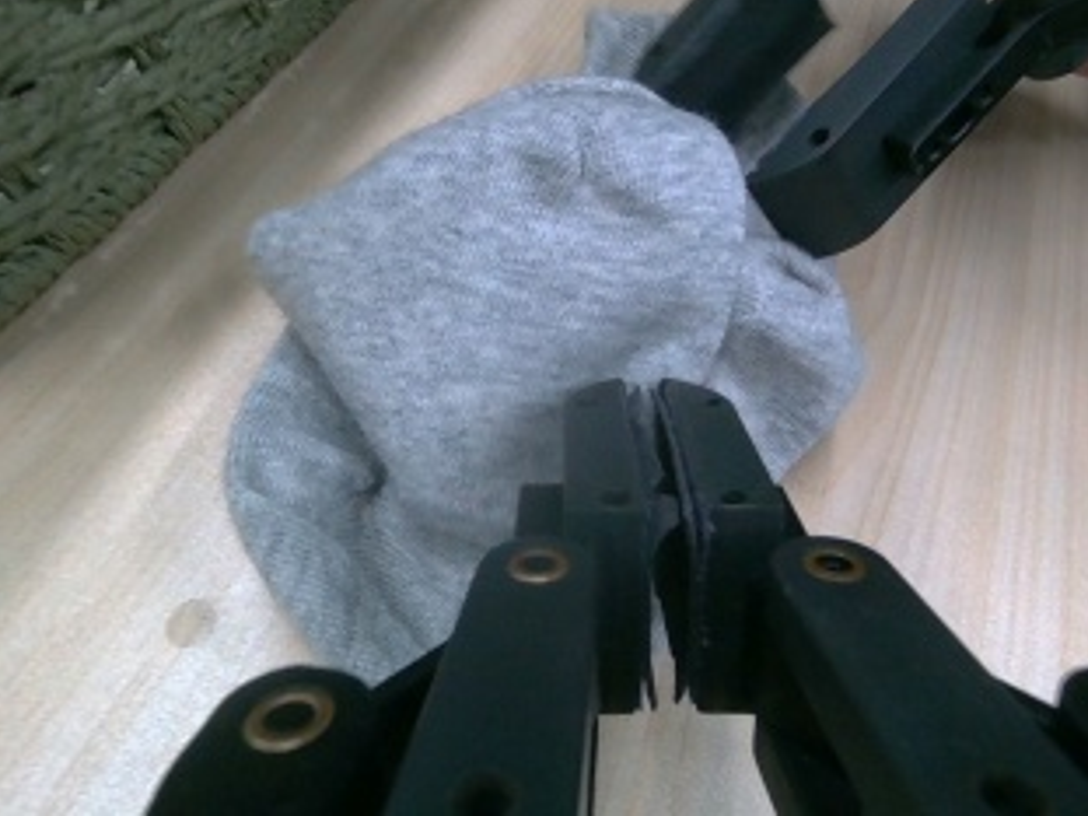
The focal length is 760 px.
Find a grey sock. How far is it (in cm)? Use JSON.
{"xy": [530, 306], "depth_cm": 9.3}
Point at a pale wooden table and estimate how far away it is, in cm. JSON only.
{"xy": [54, 502], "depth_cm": 10.7}
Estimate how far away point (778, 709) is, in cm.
7.0
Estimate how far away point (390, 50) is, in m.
0.168
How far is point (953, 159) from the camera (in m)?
0.193
